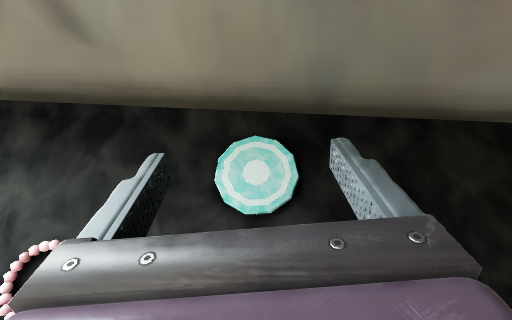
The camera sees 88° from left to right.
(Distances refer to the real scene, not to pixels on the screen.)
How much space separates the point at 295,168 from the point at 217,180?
7.4 centimetres

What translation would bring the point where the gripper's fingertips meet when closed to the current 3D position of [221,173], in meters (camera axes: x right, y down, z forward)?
(-0.028, 0.013, 0.084)

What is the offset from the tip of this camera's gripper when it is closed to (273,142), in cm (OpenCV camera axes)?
(2.1, -1.7, 9.5)

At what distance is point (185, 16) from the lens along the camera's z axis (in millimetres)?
206

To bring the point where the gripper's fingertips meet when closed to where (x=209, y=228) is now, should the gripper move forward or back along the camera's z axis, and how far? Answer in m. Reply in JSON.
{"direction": "forward", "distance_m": 0.070}

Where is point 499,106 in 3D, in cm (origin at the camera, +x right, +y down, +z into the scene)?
(25.1, -5.5, 27.2)

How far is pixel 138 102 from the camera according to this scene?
0.320m

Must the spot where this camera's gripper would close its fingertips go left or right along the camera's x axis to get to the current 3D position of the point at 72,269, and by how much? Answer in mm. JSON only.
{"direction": "left", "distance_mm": 44}

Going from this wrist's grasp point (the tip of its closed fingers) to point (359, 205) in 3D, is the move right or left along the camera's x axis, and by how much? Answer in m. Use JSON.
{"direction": "right", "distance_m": 0.051}

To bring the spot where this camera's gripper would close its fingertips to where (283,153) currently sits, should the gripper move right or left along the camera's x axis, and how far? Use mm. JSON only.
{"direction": "right", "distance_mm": 31}

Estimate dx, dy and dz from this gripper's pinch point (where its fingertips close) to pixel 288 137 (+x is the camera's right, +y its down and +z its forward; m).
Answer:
(0.037, -0.023, 0.103)

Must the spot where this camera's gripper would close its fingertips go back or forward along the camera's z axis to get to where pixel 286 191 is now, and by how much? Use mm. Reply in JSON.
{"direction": "forward", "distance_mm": 74}

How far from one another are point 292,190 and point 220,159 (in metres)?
0.074

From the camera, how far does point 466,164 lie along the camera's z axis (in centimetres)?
24.7

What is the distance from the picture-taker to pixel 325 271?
0.204ft

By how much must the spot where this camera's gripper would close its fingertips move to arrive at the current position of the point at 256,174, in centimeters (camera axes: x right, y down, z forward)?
(0.5, 1.4, 8.1)

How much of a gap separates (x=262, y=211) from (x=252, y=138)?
0.074 meters

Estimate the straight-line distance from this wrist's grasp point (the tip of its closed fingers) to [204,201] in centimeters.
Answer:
9.9

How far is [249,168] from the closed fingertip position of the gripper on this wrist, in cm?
8.4

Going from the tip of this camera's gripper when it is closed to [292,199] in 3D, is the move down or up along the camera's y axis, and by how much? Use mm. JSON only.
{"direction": "down", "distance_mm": 36}
